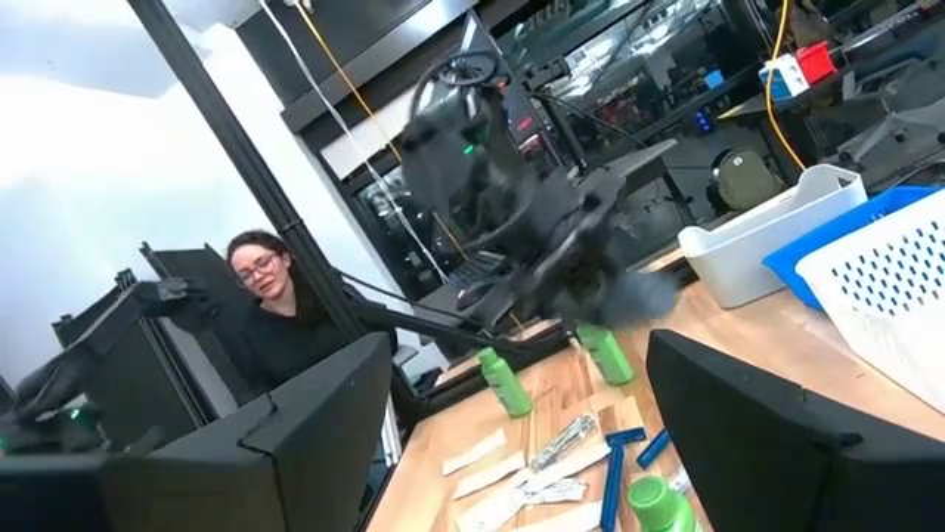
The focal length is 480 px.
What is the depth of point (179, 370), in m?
2.349
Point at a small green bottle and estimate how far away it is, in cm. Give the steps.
Pixel: (496, 371)
Edges: (483, 350), (524, 414)
Span in pixels = sqrt((524 - 483)**2 + (414 - 350)**2) = 76 px
True span ~ 10.1 cm
Distance = focal length * true span / span in pixels = 480 * 10.1 / 76 = 63.8 cm
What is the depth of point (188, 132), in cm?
299.7
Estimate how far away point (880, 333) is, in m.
0.308
